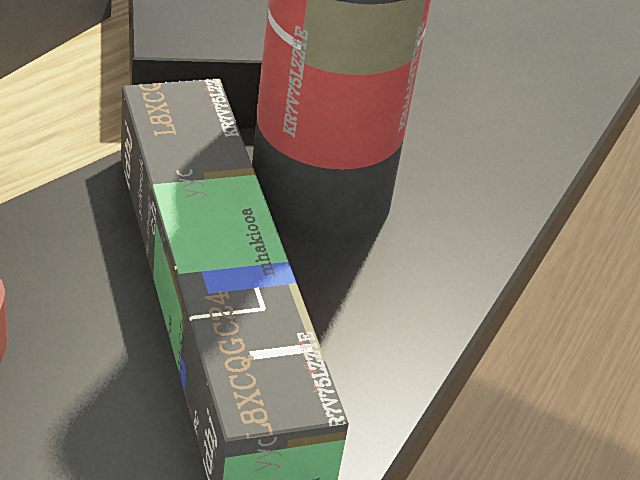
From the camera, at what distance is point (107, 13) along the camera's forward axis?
2.161 feet

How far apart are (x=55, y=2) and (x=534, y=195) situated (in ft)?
0.76

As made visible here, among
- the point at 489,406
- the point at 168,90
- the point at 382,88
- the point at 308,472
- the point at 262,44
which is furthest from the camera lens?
the point at 489,406

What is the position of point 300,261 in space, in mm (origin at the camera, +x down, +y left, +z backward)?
(9, 8, -551)

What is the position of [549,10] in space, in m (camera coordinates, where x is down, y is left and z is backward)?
(-0.118, -0.118, -0.712)

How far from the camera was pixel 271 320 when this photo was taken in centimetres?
47.0

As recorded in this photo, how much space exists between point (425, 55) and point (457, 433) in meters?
1.01

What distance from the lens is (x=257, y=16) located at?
0.61m

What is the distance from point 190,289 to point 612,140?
0.27 metres

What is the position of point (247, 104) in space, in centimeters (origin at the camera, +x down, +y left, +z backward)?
(-5.9, 3.2, -60.0)

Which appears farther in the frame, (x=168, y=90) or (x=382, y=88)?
(x=168, y=90)

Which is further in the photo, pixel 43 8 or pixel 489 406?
pixel 489 406

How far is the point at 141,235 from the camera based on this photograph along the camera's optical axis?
55.2cm

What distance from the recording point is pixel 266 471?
44.7cm

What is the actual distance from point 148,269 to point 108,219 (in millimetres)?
33

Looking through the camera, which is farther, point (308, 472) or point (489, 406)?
point (489, 406)

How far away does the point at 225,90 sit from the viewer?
0.59 m

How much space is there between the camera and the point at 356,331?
0.53 metres

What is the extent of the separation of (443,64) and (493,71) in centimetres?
2.4

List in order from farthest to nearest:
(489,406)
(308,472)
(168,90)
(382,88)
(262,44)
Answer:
(489,406) → (262,44) → (168,90) → (382,88) → (308,472)

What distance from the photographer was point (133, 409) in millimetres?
486

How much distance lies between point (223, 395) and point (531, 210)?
7.93 inches

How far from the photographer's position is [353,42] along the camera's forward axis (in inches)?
19.45
